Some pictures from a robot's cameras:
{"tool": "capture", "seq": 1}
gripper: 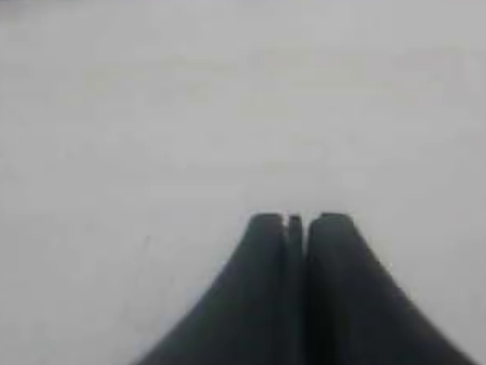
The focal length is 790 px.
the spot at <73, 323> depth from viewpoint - 38 centimetres.
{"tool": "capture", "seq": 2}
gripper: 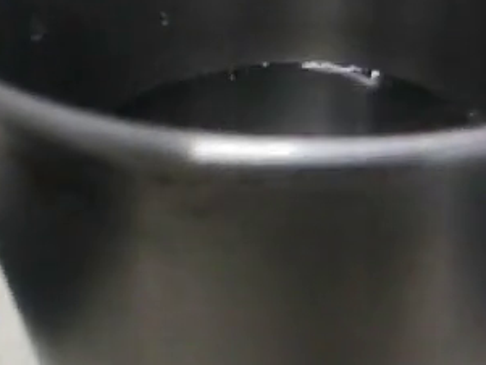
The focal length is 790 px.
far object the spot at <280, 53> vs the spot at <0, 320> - The spot at <0, 320>.
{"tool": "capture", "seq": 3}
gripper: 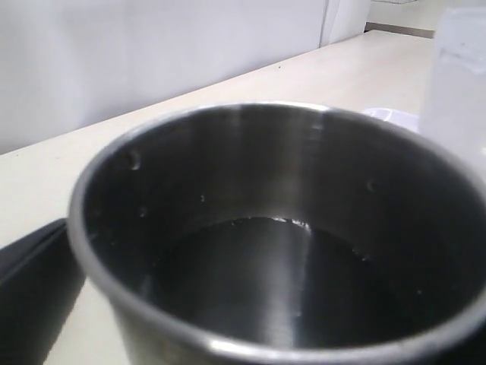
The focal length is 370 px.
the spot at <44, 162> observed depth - 37 centimetres.
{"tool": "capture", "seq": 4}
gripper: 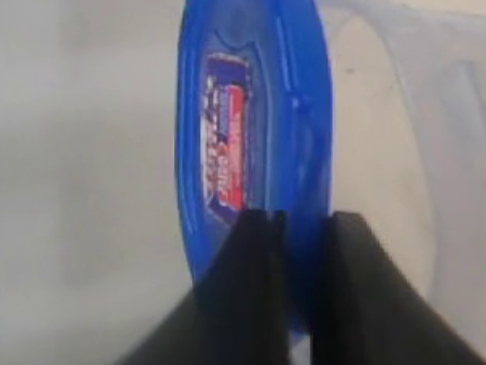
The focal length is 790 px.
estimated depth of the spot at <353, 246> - 11 centimetres.
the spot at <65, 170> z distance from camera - 55 centimetres.
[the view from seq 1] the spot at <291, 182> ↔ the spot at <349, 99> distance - 9 centimetres.
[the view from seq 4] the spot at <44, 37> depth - 53 centimetres.
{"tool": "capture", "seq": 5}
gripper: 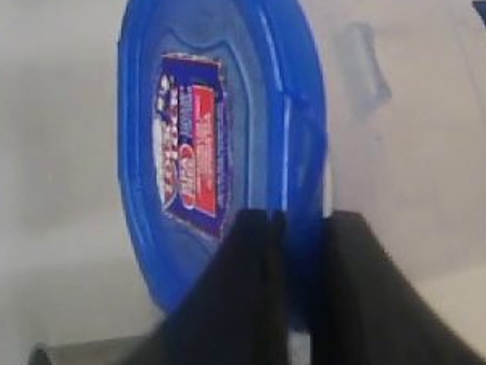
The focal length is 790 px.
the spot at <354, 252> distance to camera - 11 centimetres.
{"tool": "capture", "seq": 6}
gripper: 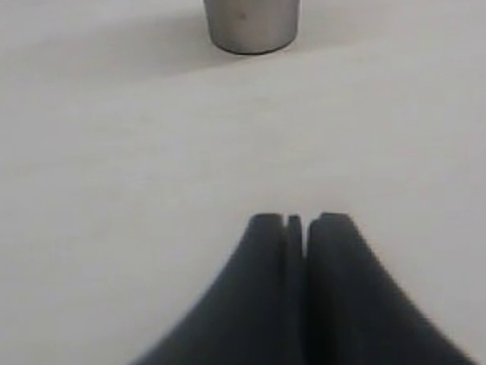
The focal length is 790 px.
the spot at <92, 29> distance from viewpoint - 57 centimetres.
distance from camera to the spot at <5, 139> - 47 centimetres.
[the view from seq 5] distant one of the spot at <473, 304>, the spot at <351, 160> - The spot at <473, 304>.
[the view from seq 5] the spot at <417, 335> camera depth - 8 centimetres.
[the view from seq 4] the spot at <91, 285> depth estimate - 56 centimetres.
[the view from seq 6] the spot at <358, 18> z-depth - 55 centimetres.
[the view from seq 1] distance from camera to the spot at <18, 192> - 46 centimetres.
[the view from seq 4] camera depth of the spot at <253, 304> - 9 centimetres.
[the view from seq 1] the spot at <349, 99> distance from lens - 51 centimetres.
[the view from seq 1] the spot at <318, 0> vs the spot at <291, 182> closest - The spot at <291, 182>.
